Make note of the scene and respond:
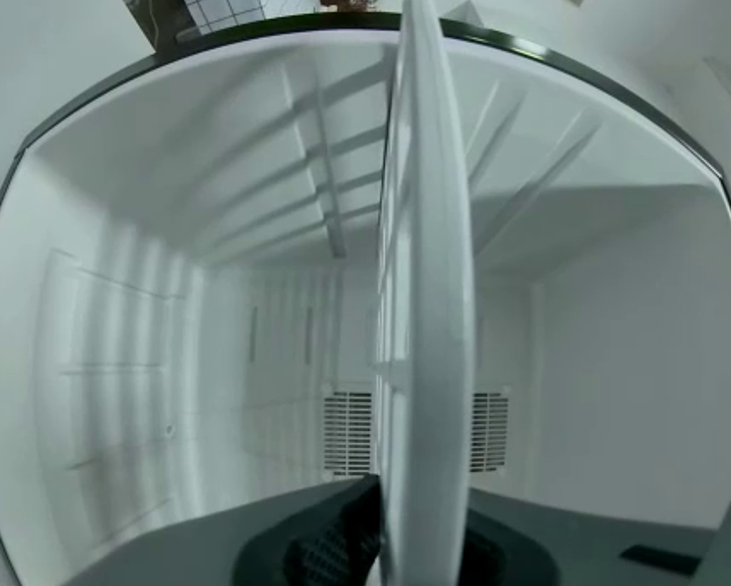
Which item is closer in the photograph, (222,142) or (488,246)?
(222,142)

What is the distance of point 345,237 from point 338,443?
0.635 feet

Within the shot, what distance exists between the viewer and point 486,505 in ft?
0.185

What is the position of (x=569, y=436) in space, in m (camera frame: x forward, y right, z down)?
(0.172, 0.190, 0.125)

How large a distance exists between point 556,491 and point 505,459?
0.064 metres

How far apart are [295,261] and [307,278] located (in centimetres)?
2.2

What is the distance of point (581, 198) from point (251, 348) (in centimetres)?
29.9

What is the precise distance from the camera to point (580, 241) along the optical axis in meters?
0.170

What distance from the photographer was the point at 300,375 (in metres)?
0.243

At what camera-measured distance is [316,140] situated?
0.121m

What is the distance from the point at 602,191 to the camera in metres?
0.119

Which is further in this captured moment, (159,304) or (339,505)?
(159,304)

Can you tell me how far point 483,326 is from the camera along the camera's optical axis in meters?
0.253

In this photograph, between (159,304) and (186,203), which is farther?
(159,304)

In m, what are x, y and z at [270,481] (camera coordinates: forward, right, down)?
(0.214, -0.104, 0.189)

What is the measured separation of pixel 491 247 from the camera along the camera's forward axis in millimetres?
209

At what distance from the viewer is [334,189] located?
15.7cm

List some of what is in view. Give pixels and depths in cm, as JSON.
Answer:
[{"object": "shelf", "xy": [425, 252], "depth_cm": 5.2}]
